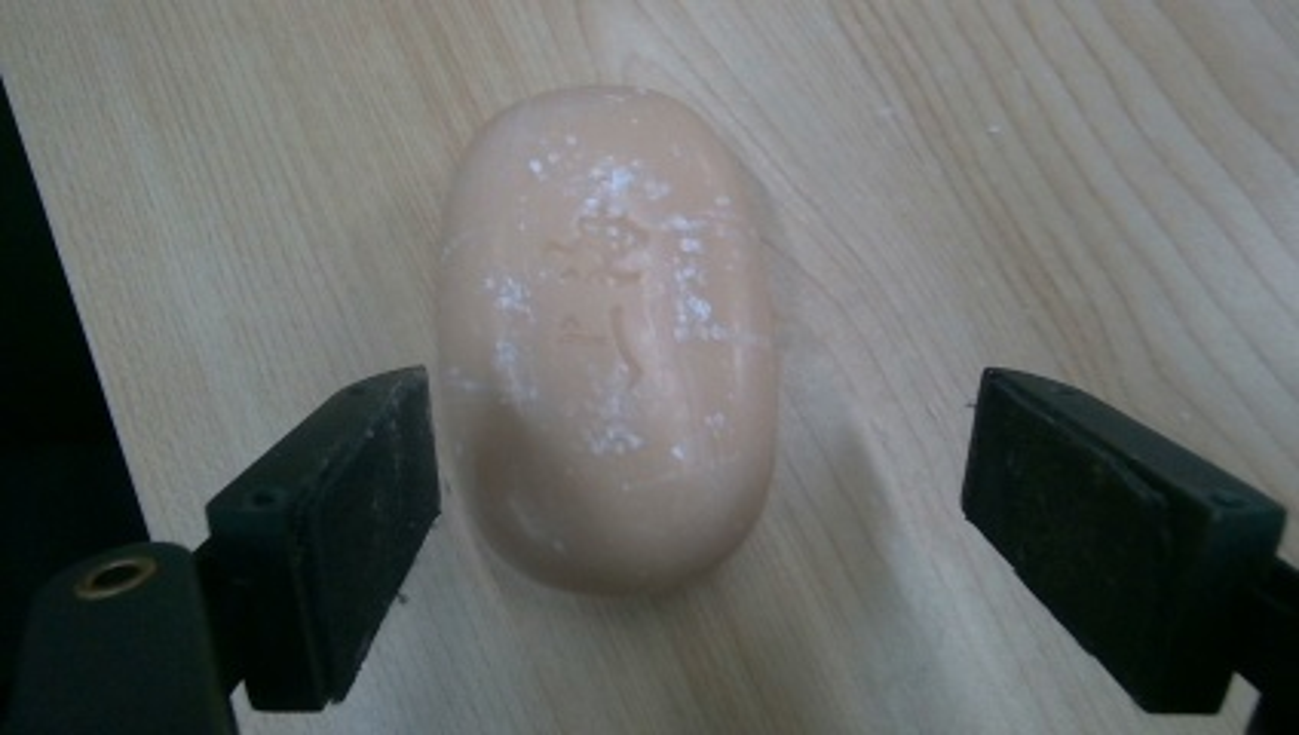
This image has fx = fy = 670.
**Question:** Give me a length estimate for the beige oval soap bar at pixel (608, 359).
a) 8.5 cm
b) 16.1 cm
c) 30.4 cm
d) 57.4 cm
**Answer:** a) 8.5 cm

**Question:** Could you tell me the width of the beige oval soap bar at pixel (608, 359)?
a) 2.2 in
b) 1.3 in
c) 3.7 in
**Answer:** a) 2.2 in

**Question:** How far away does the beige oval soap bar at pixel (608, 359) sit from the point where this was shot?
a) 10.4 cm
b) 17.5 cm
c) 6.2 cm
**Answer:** a) 10.4 cm

